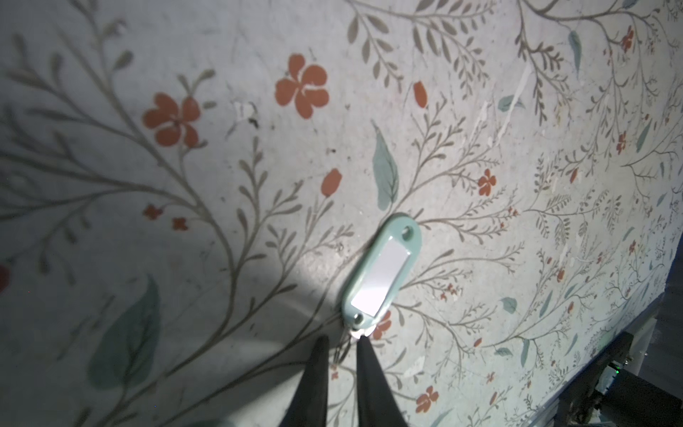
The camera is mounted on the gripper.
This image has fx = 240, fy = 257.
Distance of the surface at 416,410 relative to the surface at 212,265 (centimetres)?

Approximately 14.3 cm

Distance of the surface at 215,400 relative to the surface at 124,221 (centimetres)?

Approximately 6.2 cm

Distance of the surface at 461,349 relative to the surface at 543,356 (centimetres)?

Approximately 14.0 cm

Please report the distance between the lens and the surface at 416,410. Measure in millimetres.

Approximately 141 mm

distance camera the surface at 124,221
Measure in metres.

Approximately 0.060 m

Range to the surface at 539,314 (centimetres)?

Approximately 19.7 cm

